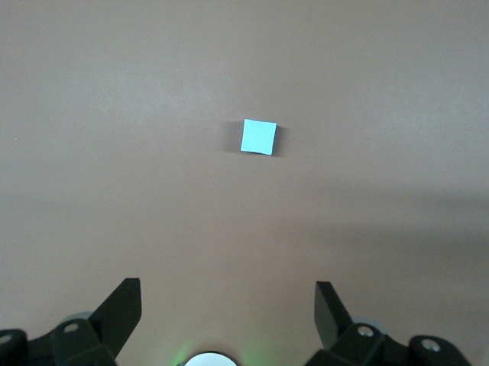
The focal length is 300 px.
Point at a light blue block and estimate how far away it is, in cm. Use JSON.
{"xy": [258, 133], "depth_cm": 56.0}
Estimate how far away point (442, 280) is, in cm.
64.3
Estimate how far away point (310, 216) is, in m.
0.64
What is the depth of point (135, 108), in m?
0.62
